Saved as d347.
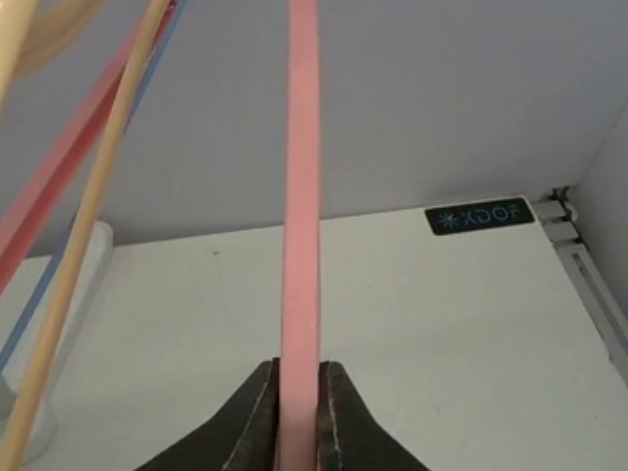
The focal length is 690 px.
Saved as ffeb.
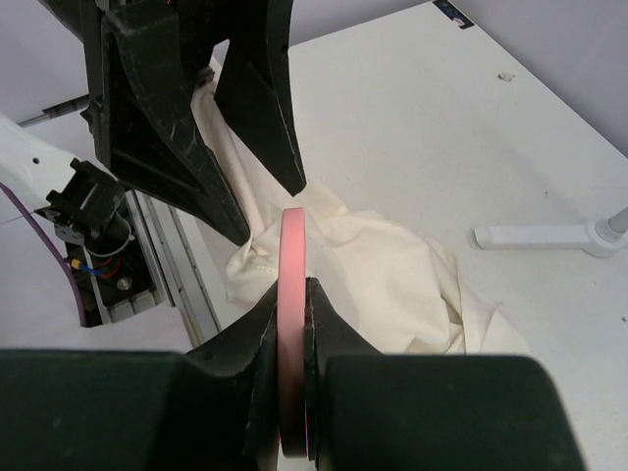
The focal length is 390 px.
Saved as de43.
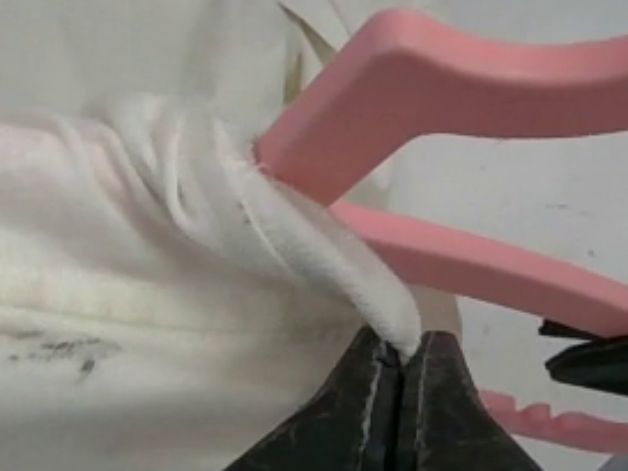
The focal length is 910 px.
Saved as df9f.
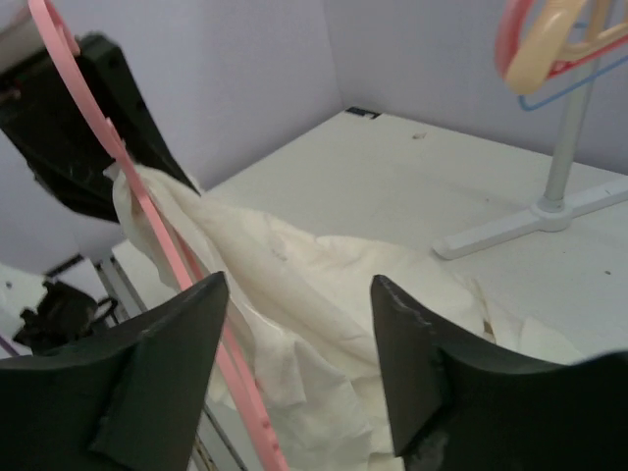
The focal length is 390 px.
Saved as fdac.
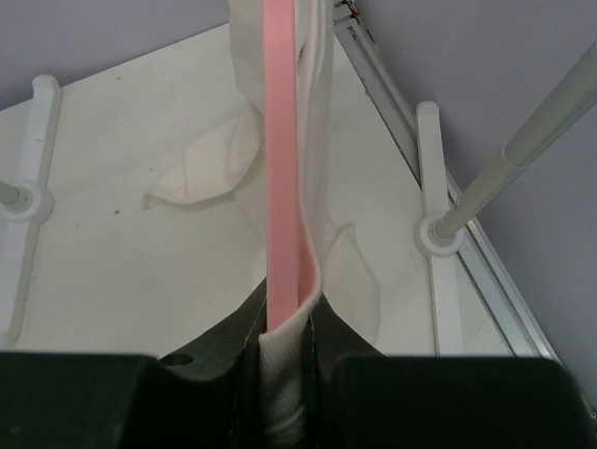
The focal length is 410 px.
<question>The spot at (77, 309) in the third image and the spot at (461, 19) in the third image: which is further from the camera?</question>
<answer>the spot at (461, 19) in the third image</answer>
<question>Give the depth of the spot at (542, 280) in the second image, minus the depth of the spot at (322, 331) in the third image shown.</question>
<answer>36.8 cm</answer>
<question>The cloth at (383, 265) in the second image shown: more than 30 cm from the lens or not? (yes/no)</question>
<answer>yes</answer>
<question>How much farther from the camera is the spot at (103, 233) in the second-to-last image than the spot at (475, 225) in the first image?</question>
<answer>12.6 cm</answer>
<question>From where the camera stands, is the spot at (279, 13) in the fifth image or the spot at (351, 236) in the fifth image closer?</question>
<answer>the spot at (279, 13) in the fifth image</answer>
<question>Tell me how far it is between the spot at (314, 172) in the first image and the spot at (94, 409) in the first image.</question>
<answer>44.2 cm</answer>
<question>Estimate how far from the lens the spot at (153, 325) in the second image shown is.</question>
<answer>50.6 cm</answer>
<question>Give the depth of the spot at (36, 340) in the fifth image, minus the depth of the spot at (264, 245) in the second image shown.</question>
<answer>31.3 cm</answer>
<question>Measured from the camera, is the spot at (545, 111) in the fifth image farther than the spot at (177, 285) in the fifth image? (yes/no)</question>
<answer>no</answer>
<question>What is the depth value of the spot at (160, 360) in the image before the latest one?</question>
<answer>9.0 cm</answer>
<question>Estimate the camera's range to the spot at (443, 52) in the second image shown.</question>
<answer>75.7 cm</answer>
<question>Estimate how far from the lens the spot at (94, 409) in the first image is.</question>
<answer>52.0 cm</answer>
